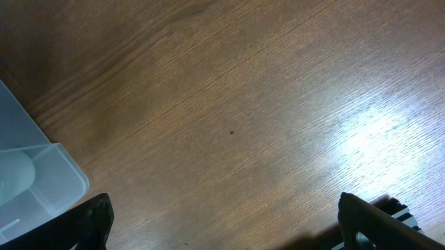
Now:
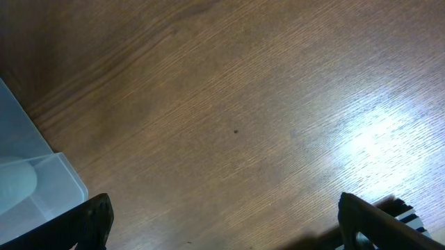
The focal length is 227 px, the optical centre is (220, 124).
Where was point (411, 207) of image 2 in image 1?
[405, 207]
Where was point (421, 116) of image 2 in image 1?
[414, 116]
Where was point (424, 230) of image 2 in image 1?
[419, 229]
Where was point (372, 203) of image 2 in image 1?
[369, 203]
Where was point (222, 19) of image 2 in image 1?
[217, 21]
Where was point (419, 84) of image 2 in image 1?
[412, 84]
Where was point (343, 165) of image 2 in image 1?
[339, 165]
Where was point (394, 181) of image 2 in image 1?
[389, 181]
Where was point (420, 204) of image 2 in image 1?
[414, 203]
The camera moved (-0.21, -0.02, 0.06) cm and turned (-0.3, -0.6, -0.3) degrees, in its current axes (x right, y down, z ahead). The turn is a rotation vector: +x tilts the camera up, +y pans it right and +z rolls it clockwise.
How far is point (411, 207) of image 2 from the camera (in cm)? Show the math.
Same point in image 1: (405, 207)
Lens distortion: small
Without the rotation = (405, 207) rotated by (0.3, 0.6, 0.3) degrees = (408, 207)
Disparity in x = 408 - 411 = -3 px, too small to triangulate
Depth: about 26.7 cm
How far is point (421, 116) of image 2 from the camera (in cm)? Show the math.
Same point in image 1: (414, 116)
Lens distortion: small
Without the rotation = (414, 116) rotated by (0.3, 0.6, 0.3) degrees = (418, 116)
Disparity in x = 418 - 421 = -3 px, too small to triangulate
Depth: about 26.3 cm
